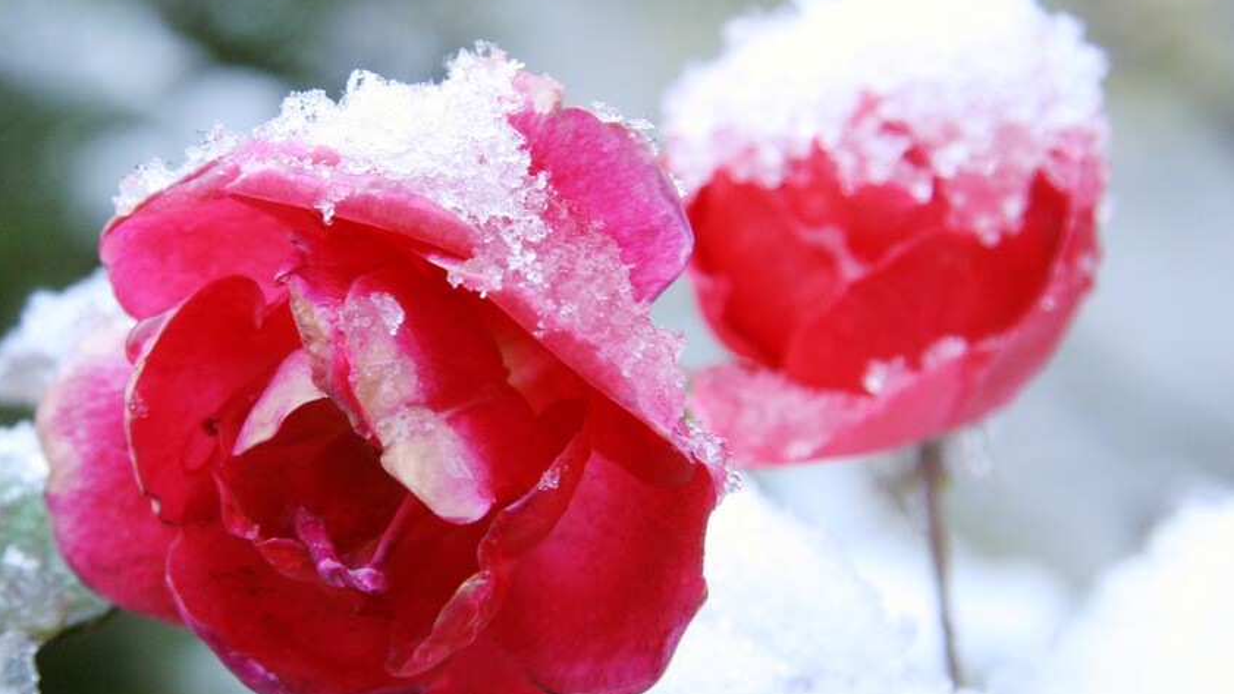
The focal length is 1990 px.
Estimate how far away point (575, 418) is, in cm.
19.9
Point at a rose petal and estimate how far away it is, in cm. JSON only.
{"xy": [904, 391], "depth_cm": 23.9}
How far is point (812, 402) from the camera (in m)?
0.244
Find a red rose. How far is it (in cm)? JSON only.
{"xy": [402, 423], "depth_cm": 19.0}
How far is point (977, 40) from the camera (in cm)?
24.8
